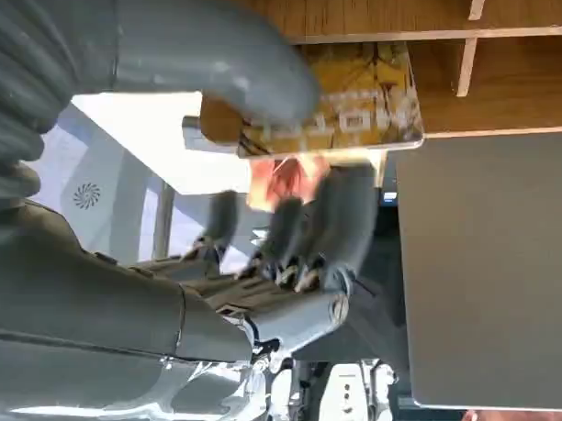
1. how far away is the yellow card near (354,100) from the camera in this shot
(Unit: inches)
It's about 5.1 in away.
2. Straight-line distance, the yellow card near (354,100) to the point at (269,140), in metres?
About 0.031 m.
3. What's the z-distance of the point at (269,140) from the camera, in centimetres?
Approximately 13.0 cm.
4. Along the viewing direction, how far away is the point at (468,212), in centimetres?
Its depth is about 30.2 cm.
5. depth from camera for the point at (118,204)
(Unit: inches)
About 53.8 in.
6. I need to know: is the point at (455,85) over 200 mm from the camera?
No
